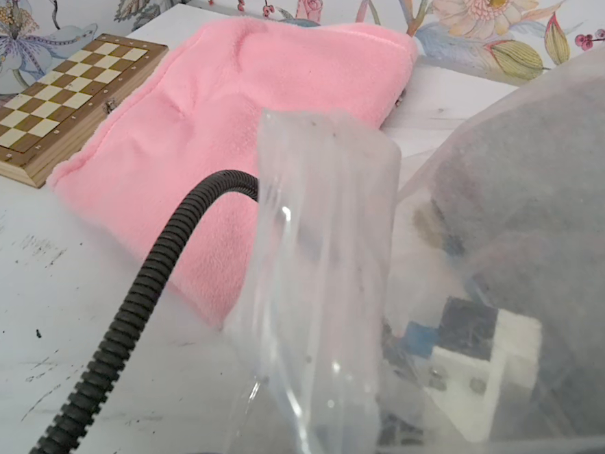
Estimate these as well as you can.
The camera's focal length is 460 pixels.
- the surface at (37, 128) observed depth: 0.531 meters.
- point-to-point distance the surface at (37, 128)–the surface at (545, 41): 0.592 meters.
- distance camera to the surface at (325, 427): 0.089 meters.
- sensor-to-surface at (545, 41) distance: 0.511 meters.
